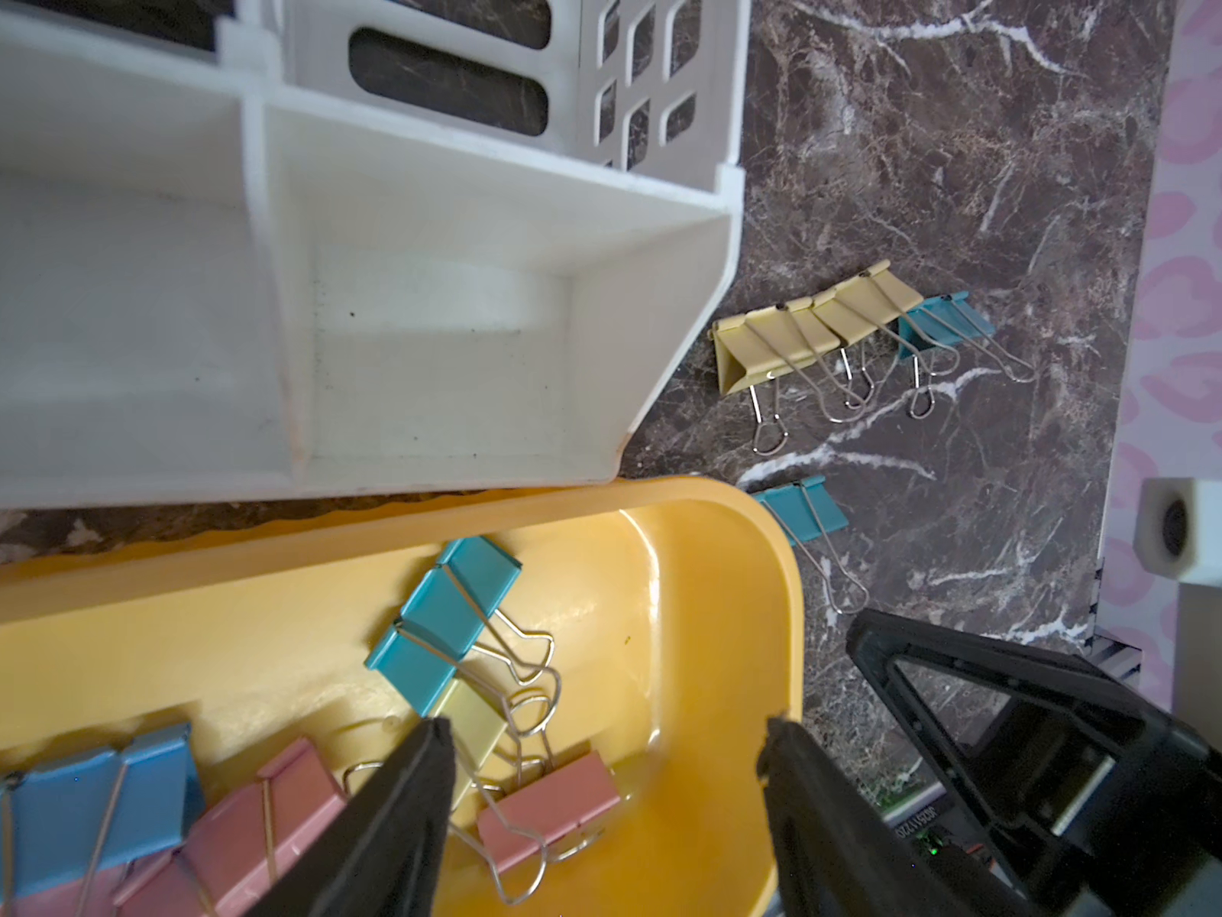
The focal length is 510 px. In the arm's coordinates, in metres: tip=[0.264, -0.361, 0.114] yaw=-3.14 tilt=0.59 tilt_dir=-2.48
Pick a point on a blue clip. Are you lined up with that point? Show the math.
Blue clip: at (62, 797)
Going straight down, the gripper lands at: (492, 598)
Offset right in the image ≈ -0.110 m
Offset up in the image ≈ -0.035 m
Image right, in the arm's axes = (cos(yaw), sin(yaw)) = (cos(-3.14), sin(-3.14)) = (-1.000, -0.002)
Image up, in the arm's axes = (-sin(yaw), cos(yaw)) = (0.002, -1.000)
Move = offset right × image right + offset up × image up = -0.110 × (-1.000, -0.002) + (-0.035) × (0.002, -1.000) = (0.110, 0.035) m
Goal = tip + move = (0.264, -0.361) + (0.110, 0.035) = (0.374, -0.326) m
Distance to move = √(0.110² + 0.035²) = 0.115 m
Lined up (within 0.02 m)? 0.115 ≥ 0.02, so no
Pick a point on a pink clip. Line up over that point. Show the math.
Pink clip: at (576, 794)
Going straight down, the gripper lands at: (492, 598)
Offset right in the image ≈ 0.031 m
Offset up in the image ≈ -0.080 m
Image right, in the arm's axes = (cos(yaw), sin(yaw)) = (cos(-3.14), sin(-3.14)) = (-1.000, -0.002)
Image up, in the arm's axes = (-sin(yaw), cos(yaw)) = (0.002, -1.000)
Move = offset right × image right + offset up × image up = 0.031 × (-1.000, -0.002) + (-0.080) × (0.002, -1.000) = (-0.031, 0.080) m
Goal = tip + move = (0.264, -0.361) + (-0.031, 0.080) = (0.233, -0.281) m
Distance to move = √((-0.031)² + 0.080²) = 0.086 m
Lined up before the move (within 0.02 m)? 0.086 ≥ 0.02, so no
